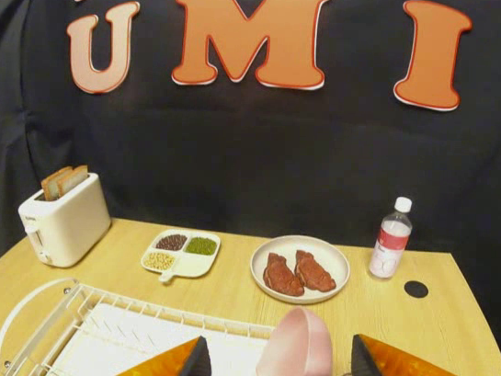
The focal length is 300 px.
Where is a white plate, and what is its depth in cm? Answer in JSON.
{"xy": [329, 258], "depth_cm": 59.3}
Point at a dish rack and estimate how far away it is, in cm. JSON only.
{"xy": [100, 320], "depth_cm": 40.5}
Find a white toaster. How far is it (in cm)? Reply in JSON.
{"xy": [68, 222], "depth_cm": 48.3}
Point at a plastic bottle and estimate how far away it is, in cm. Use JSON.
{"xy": [394, 226], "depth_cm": 49.7}
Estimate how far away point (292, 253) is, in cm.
60.9
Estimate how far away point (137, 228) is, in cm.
66.1
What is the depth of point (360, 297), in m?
0.511
